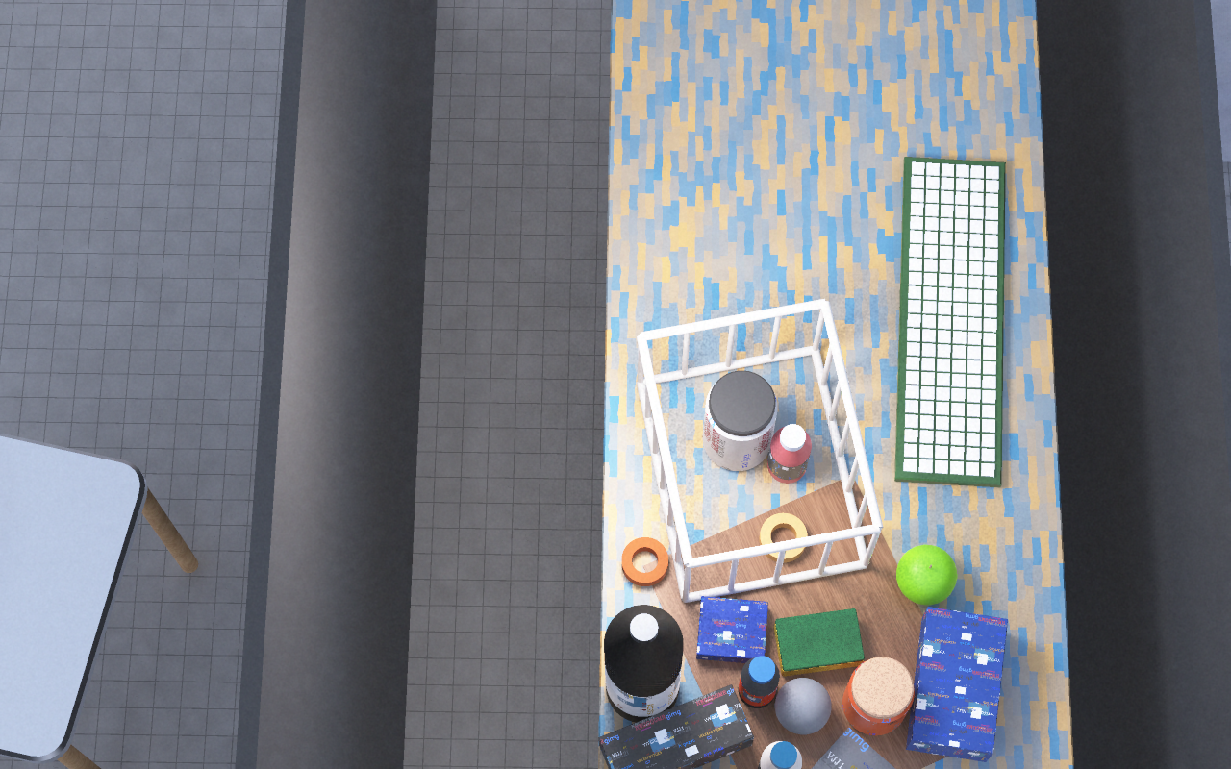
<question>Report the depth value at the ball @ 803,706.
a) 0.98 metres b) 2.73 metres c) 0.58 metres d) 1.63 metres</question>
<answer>b</answer>
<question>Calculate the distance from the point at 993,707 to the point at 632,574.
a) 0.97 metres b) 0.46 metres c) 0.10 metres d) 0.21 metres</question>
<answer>b</answer>
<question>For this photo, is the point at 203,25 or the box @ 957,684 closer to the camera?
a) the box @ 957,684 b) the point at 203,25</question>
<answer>a</answer>
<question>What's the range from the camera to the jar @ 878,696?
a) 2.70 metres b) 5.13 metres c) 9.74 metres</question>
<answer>a</answer>
